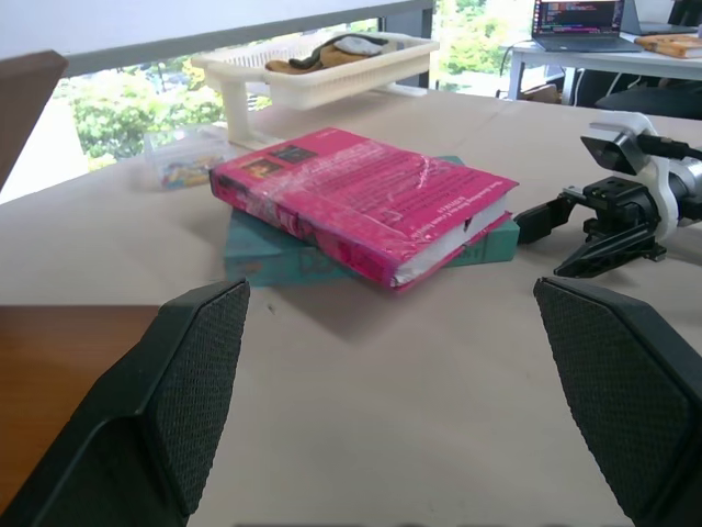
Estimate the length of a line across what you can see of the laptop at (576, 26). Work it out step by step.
Real size ~ 24.5 cm
Endpoints: (532, 26), (620, 26)
Size in pixels = 620 - 532 = 88 px
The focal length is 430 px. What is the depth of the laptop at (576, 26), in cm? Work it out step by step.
Depth = focal length * real size / size in pixels = 430 * 24.5 / 88 = 119.7 cm
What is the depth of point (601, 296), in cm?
8.2
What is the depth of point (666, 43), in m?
1.09
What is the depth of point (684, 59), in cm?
102.9
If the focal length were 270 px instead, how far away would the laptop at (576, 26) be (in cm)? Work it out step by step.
Depth = focal length * real size / size in pixels = 270 * 24.5 / 88 = 75.2 cm
